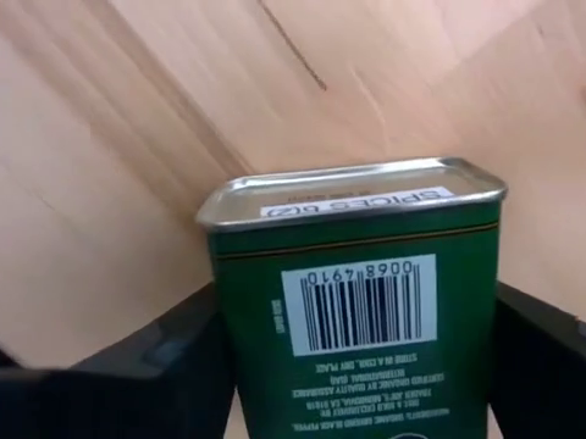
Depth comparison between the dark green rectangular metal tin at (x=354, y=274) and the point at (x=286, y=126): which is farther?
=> the point at (x=286, y=126)
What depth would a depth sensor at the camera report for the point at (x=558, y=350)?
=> 2.5 inches
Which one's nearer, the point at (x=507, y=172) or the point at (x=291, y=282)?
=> the point at (x=291, y=282)
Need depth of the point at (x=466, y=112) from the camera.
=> 3.6 inches
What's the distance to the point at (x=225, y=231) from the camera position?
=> 2.8 inches
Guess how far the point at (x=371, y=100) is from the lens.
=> 3.6 inches
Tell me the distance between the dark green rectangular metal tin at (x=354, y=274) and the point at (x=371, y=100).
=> 1.7 inches
